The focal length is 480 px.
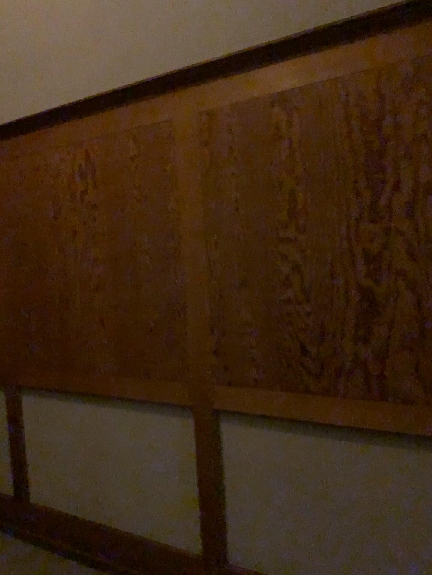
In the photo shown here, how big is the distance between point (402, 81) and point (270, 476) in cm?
151

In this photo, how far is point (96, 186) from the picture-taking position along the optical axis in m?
2.25

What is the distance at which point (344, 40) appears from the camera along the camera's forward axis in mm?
1622

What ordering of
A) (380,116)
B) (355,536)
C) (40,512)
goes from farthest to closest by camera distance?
(40,512) > (355,536) > (380,116)

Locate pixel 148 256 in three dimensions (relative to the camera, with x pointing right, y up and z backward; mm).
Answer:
(-291, 110, -2113)

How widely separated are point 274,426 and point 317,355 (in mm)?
362

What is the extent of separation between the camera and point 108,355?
90.1 inches

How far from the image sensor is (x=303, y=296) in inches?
69.2

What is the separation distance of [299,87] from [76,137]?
3.70 ft

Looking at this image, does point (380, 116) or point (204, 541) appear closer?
point (380, 116)

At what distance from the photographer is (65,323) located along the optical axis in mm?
2422

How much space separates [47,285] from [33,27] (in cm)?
131

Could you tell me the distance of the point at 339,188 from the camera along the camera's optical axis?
1659 mm

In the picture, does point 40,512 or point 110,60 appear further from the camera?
point 40,512

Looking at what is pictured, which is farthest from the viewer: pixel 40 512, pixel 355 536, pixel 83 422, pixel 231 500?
pixel 40 512

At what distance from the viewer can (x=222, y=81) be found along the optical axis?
1867 mm

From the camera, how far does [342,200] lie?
1.66 m

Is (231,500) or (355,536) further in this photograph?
(231,500)

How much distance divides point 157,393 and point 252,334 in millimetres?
564

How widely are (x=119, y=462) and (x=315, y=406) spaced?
109cm

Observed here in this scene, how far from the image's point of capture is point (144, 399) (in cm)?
221

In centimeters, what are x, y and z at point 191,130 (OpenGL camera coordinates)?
(-10, 61, -196)

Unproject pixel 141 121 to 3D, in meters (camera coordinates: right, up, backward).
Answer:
(-0.32, 0.69, -2.09)
